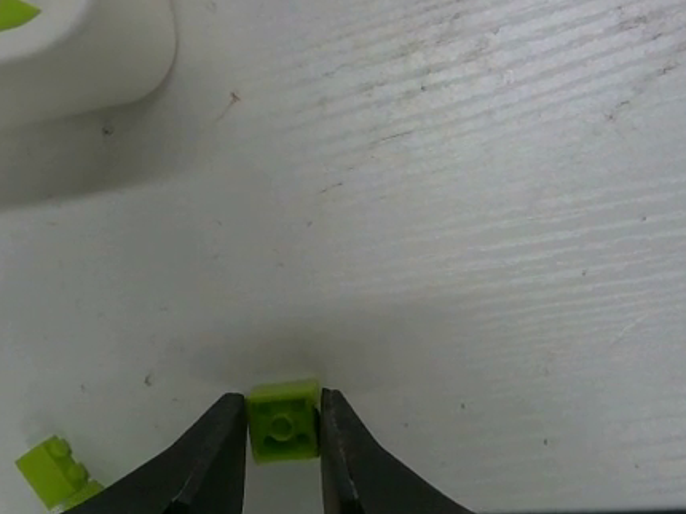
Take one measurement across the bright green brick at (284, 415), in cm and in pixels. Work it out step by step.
Real span ≈ 1.8 cm
Opposite edges: (282, 383), (289, 460)
Span in the image = sqrt((289 - 282)^2 + (460 - 383)^2) = 77 px
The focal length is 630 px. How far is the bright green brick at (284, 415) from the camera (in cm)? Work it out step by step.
Distance = focal length * real span / span in the image = 630 * 1.8 / 77 = 14.7 cm
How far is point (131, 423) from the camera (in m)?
0.164
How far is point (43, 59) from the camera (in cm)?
10.0
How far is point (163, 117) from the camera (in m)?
0.150
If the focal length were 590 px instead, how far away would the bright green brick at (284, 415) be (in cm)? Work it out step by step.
Distance = focal length * real span / span in the image = 590 * 1.8 / 77 = 13.8 cm
